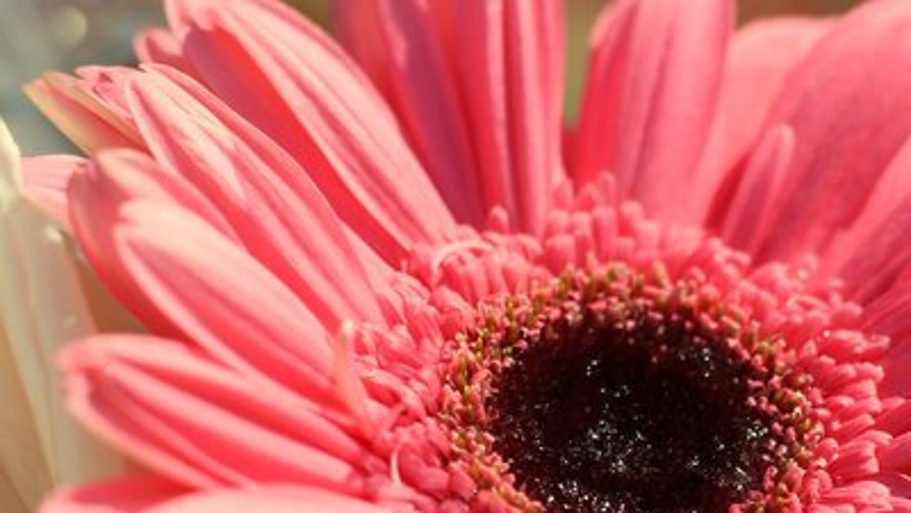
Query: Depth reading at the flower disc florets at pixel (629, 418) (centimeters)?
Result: Roughly 21.6 centimeters.
